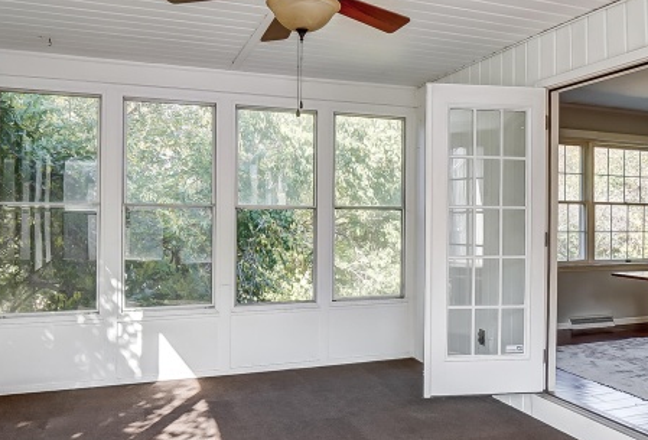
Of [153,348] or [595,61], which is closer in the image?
[595,61]

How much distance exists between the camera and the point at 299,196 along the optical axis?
17.4ft

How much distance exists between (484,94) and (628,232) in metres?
4.13

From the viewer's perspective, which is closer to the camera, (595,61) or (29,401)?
(595,61)

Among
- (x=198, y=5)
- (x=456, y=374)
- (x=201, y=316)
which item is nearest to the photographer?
(x=198, y=5)

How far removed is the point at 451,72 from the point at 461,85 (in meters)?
1.17

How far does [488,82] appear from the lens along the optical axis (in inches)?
185

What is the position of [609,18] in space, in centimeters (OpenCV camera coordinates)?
(175, -123, 347)

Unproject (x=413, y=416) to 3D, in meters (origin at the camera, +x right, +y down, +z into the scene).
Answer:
(0.62, 1.35, 3.97)

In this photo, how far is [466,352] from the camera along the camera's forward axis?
421 cm

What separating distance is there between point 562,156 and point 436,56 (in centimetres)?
292

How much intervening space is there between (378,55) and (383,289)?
2.27 meters

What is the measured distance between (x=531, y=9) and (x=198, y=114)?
282 centimetres

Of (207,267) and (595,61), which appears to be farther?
(207,267)

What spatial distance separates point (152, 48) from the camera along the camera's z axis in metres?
4.40

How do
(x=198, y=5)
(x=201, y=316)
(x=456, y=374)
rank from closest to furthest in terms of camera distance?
(x=198, y=5)
(x=456, y=374)
(x=201, y=316)

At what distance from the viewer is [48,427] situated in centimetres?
379

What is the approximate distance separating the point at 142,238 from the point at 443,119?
264 centimetres

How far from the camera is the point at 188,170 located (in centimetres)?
498

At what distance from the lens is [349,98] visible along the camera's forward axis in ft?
17.9

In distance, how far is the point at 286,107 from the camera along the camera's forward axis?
5.24 m

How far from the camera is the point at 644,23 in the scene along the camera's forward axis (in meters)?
3.23

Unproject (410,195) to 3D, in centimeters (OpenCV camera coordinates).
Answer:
(86, -24, 566)
